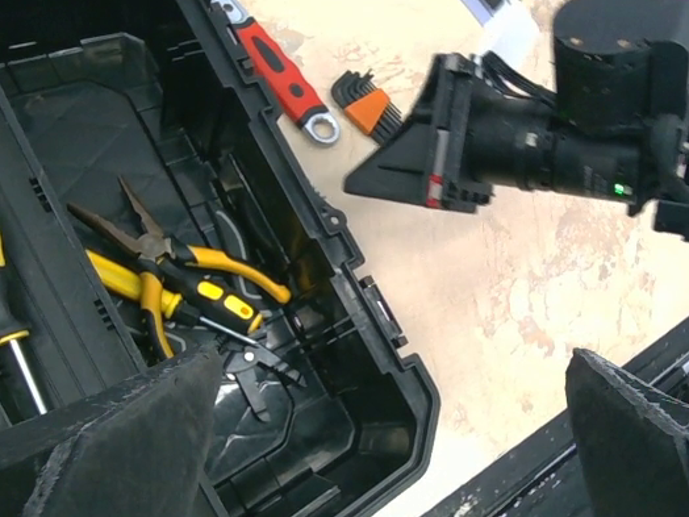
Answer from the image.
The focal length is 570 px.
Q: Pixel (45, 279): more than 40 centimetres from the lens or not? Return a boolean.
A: False
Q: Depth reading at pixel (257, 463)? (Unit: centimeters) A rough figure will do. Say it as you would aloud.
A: Forty-three centimetres
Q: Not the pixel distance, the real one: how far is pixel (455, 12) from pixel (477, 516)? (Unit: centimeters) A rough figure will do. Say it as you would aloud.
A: Fifty-two centimetres
